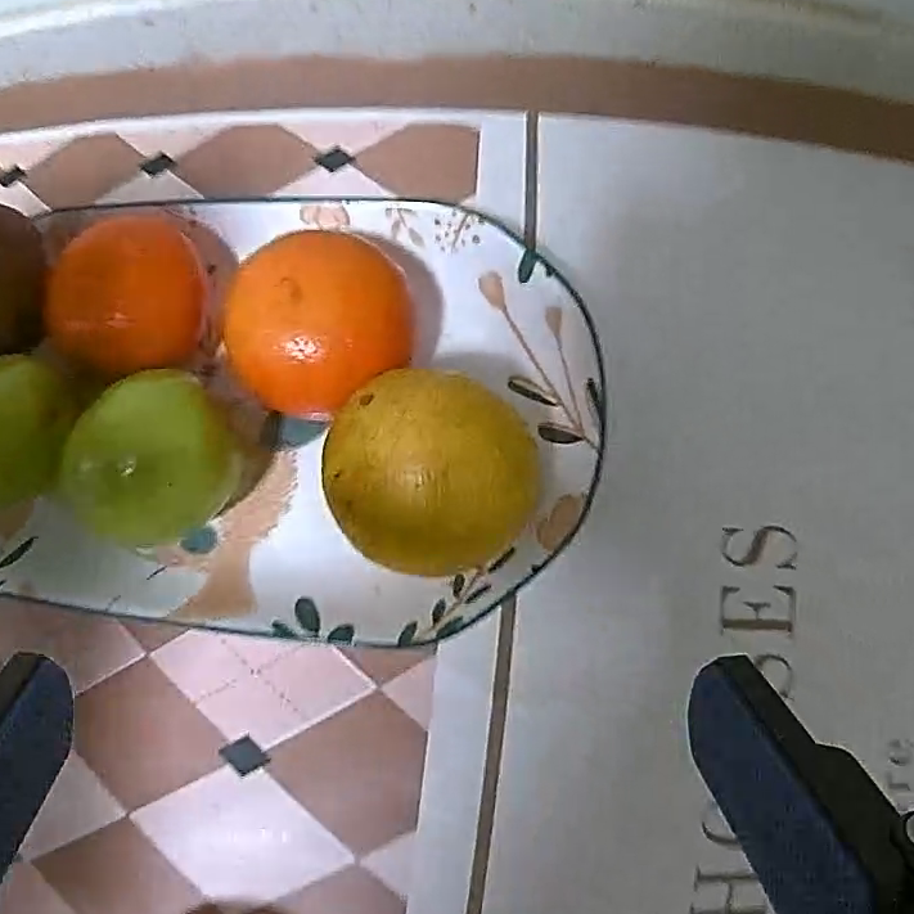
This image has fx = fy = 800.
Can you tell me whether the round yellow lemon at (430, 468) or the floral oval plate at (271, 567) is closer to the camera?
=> round yellow lemon
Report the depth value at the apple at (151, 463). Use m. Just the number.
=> 0.23
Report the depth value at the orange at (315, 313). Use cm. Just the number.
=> 24
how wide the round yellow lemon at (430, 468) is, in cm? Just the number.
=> 6
